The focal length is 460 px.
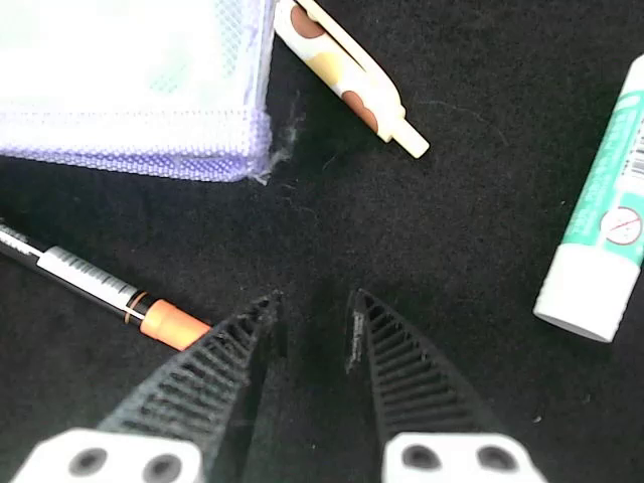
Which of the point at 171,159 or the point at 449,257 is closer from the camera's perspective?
the point at 171,159

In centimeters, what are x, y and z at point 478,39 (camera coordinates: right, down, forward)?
(5.2, -6.3, 14.7)

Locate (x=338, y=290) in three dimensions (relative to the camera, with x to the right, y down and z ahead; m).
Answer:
(0.007, 0.017, 0.143)

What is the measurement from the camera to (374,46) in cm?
14.8

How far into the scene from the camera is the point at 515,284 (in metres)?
0.14

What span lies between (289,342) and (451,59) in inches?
4.11

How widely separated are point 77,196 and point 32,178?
0.64 inches

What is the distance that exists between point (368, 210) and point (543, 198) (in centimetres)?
5.5

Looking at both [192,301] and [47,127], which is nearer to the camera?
[47,127]

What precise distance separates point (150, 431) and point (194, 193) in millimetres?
79

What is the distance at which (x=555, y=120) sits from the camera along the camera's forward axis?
0.474 ft

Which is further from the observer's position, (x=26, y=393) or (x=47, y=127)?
(x=26, y=393)

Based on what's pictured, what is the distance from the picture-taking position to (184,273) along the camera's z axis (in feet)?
0.47

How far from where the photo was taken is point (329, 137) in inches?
5.76

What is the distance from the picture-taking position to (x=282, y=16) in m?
0.14

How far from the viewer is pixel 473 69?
0.15 metres

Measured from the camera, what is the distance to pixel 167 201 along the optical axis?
14.6 cm

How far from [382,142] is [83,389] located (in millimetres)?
122

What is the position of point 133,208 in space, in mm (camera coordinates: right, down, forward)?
(-59, -9, 146)

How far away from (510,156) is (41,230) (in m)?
0.15

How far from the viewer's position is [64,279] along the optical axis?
136 mm
